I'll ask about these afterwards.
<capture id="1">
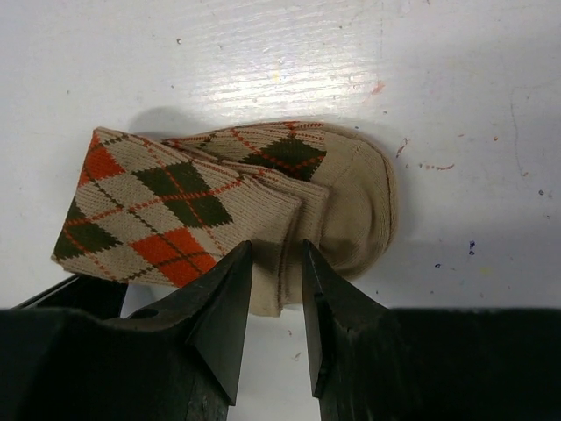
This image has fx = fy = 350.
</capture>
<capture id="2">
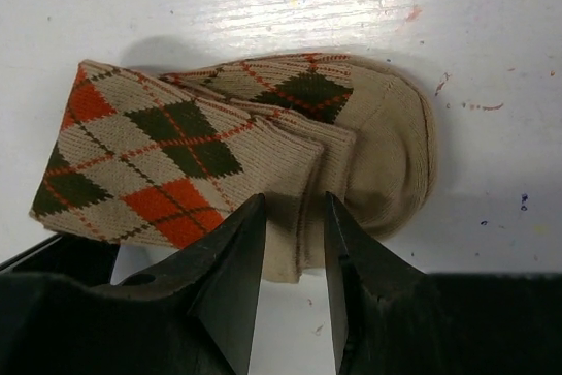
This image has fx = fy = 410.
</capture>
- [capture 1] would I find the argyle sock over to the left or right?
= left
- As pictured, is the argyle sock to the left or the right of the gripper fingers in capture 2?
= left
